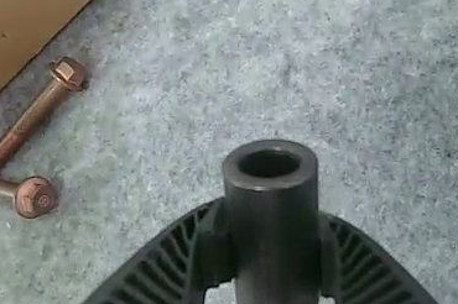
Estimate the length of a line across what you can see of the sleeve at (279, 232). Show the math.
Actual size: about 1.9 cm
Edge pixels: (232, 235), (320, 231)
Size in pixels = sqrt((320 - 232)^2 + (235 - 231)^2) = 88 px
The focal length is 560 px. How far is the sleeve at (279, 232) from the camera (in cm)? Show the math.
Distance from the camera = focal length * actual size / size in pixels = 560 * 1.9 / 88 = 12.1 cm
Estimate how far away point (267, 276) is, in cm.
11.7
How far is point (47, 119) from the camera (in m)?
0.294
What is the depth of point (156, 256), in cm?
10.7
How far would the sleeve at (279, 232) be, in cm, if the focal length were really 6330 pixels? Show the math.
Distance from the camera = focal length * actual size / size in pixels = 6330 * 1.9 / 88 = 136.7 cm
